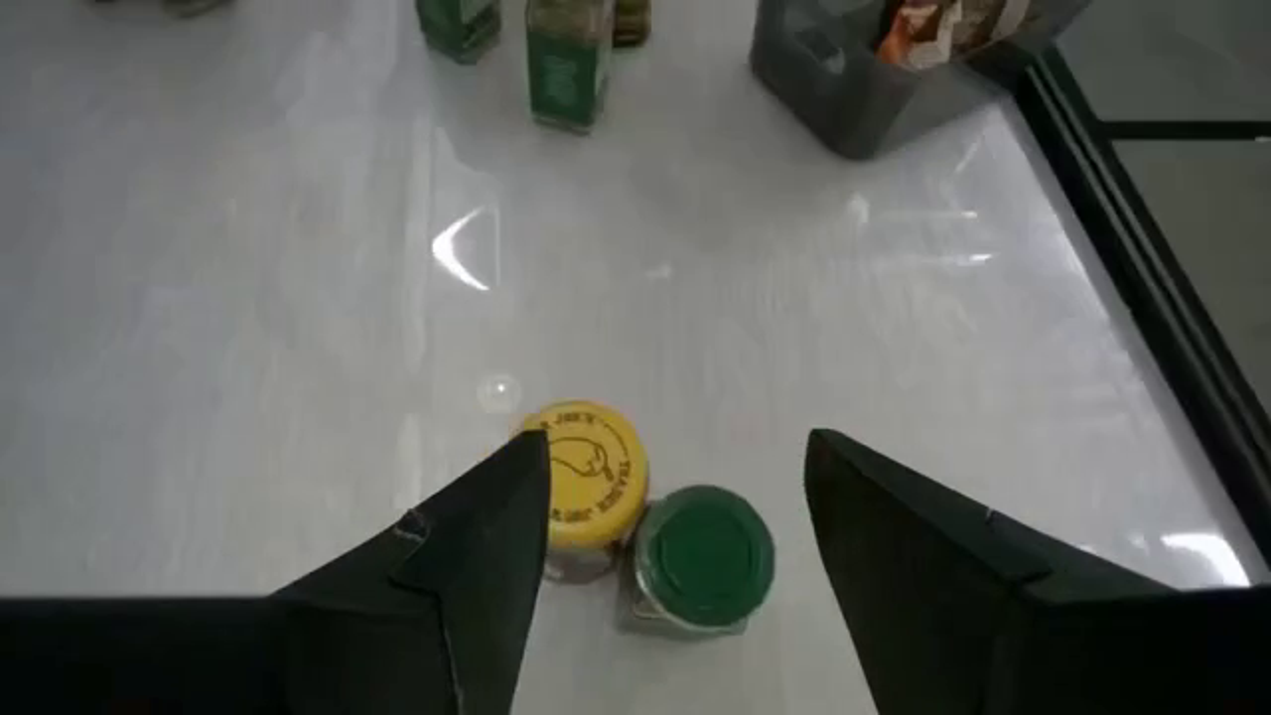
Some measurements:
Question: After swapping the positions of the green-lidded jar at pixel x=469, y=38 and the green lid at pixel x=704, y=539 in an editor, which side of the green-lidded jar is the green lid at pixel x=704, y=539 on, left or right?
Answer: left

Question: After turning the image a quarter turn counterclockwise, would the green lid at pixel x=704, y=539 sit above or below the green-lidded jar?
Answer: above

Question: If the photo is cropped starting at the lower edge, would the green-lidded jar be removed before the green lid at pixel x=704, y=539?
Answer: no

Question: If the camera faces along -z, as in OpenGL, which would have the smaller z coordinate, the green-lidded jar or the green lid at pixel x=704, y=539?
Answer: the green-lidded jar

